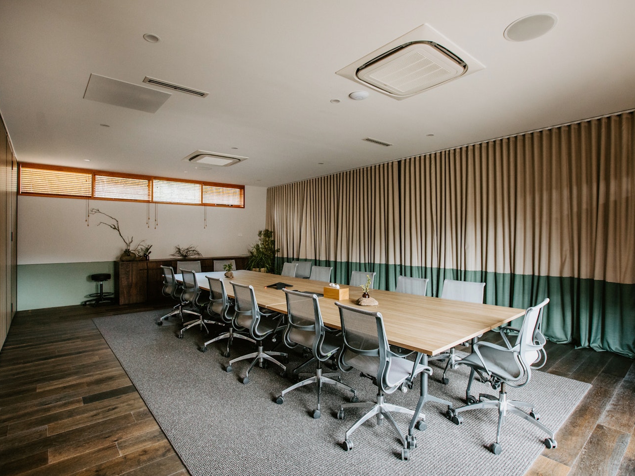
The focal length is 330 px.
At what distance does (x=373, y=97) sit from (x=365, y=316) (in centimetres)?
232

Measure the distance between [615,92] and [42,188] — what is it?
9.12 m

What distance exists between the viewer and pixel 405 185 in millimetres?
6192

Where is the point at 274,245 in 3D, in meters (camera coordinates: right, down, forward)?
(-1.23, 0.21, 9.59)

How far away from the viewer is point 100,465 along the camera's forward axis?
2156 millimetres

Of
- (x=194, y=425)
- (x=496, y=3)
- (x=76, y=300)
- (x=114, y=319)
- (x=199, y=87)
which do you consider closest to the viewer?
(x=496, y=3)

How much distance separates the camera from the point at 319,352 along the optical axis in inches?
111

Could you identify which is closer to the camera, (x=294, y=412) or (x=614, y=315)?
(x=294, y=412)

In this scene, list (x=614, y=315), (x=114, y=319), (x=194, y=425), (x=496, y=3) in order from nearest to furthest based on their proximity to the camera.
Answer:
(x=496, y=3)
(x=194, y=425)
(x=614, y=315)
(x=114, y=319)

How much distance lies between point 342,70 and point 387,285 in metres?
4.44

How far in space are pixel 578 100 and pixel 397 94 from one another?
1995mm

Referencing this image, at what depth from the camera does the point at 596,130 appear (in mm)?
4073

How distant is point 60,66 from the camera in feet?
9.24

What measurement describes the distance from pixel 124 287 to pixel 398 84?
6737 millimetres

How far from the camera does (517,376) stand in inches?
90.1

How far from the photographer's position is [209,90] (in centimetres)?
330

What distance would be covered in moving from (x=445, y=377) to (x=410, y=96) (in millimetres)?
2862

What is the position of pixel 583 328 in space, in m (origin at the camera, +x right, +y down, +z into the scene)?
(3.35, 1.14, 4.18)

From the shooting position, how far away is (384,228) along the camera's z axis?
21.6 feet

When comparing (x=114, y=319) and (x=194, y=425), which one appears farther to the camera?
(x=114, y=319)

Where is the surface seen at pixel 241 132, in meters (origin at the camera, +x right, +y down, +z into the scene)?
(-1.05, -1.46, 4.62)

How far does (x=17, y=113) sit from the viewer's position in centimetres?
387

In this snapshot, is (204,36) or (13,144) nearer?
(204,36)
